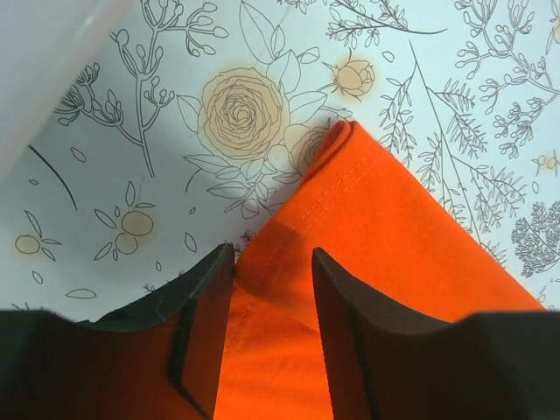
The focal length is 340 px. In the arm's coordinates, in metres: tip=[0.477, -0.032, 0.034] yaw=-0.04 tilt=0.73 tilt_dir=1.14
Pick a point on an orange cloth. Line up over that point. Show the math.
Orange cloth: pixel (359, 206)
Where the gripper would land: (266, 251)
Error right in the picture ≈ 0.045 m
Error up in the picture ≈ 0.019 m
Picture right, in the arm's axes = (cos(yaw), sin(yaw)) = (cos(-0.04), sin(-0.04)) = (0.999, -0.040)
Picture up, in the arm's axes = (-sin(yaw), cos(yaw)) = (0.040, 0.999)
Move = error right · picture right + error up · picture up = 0.045 · (0.999, -0.040) + 0.019 · (0.040, 0.999) = (0.046, 0.017) m
Goal = tip + move = (0.477, -0.032) + (0.046, 0.017) = (0.523, -0.015) m
Distance to move = √(0.046² + 0.017²) = 0.049 m
Lined up before moving (within 0.02 m)? 0.049 ≥ 0.02, so no
